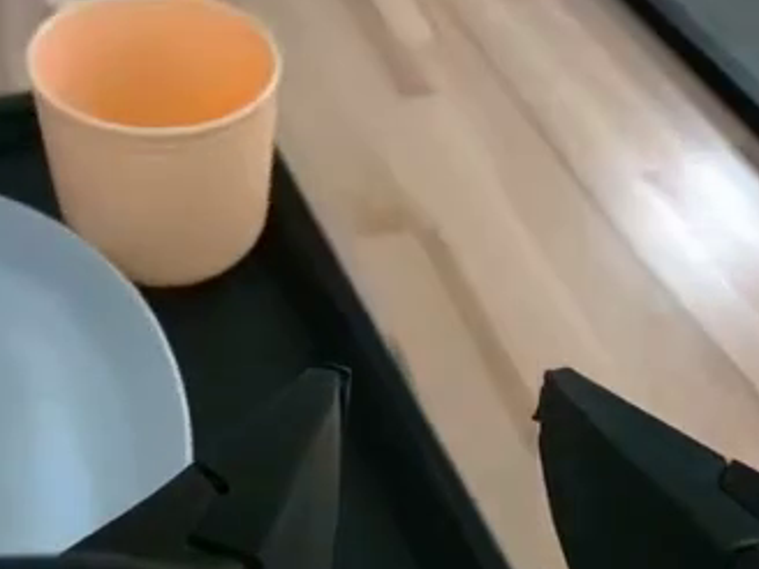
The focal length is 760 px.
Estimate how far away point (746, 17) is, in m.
2.50
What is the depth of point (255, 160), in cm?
28.1
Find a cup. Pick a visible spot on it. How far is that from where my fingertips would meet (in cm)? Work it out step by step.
Where the fingertips would meet: pixel (458, 408), depth ≈ 10.9 cm
Cup: pixel (153, 63), depth ≈ 29.7 cm
Ahead = object depth − fingertip depth = 29.7 − 10.9 = 18.8 cm
Right of the fingertips ≈ -10.2 cm
Down from the fingertips ≈ -10.4 cm
Total distance = √(ahead² + right² + down²) = √(18.8² + (-10.2)² + (-10.4)²) = 23.8 cm
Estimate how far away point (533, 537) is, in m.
0.28
